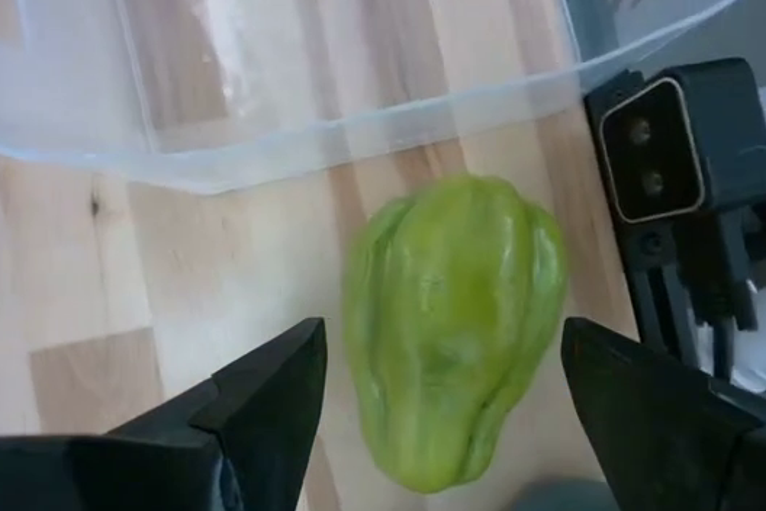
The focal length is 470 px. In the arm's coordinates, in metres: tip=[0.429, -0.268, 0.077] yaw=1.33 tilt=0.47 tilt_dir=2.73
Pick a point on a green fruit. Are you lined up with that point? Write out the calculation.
Green fruit: pixel (453, 286)
Going straight down, the gripper lands at: (434, 338)
Offset right in the picture ≈ 0.005 m
Offset up in the picture ≈ 0.014 m
Picture right, in the arm's axes = (cos(yaw), sin(yaw)) = (cos(1.33), sin(1.33)) = (0.238, 0.971)
Picture up, in the arm's axes = (-sin(yaw), cos(yaw)) = (-0.971, 0.238)
Move = offset right × picture right + offset up × picture up = 0.005 × (0.238, 0.971) + 0.014 × (-0.971, 0.238) = (-0.012, 0.008) m
New position = tip + move = (0.429, -0.268) + (-0.012, 0.008) = (0.417, -0.260) m
Distance to move = √((-0.012)² + 0.008²) = 0.014 m
Lined up (within 0.02 m)? 0.014 < 0.02, so yes
